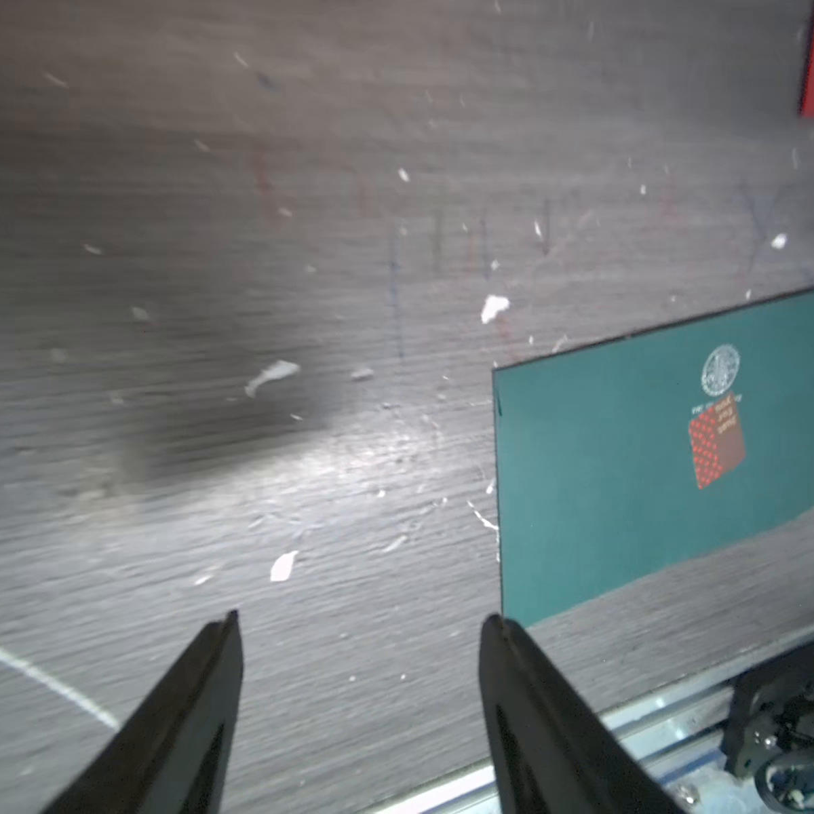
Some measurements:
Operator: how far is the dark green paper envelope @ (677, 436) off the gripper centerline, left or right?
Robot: I'd say 13.7 centimeters right.
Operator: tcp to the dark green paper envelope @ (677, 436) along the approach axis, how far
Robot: 10.1 centimeters.
